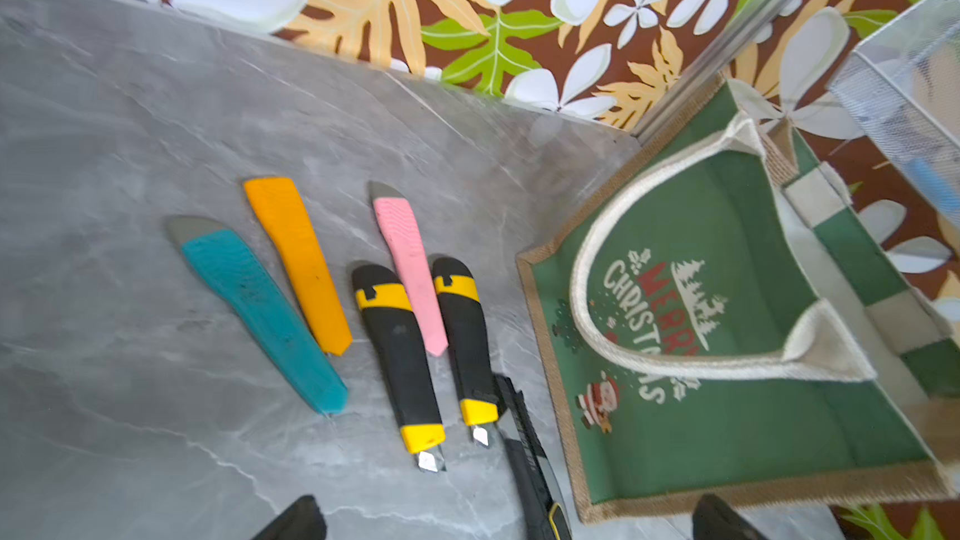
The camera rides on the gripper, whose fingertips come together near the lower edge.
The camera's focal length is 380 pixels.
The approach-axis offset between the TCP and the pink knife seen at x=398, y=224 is 0.27 m.
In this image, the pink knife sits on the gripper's left.
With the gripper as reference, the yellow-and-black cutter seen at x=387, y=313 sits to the left.
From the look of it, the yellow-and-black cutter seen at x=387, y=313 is 0.29 m from the camera.
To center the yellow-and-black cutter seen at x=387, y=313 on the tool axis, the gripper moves 0.09 m to the left and 0.05 m down.
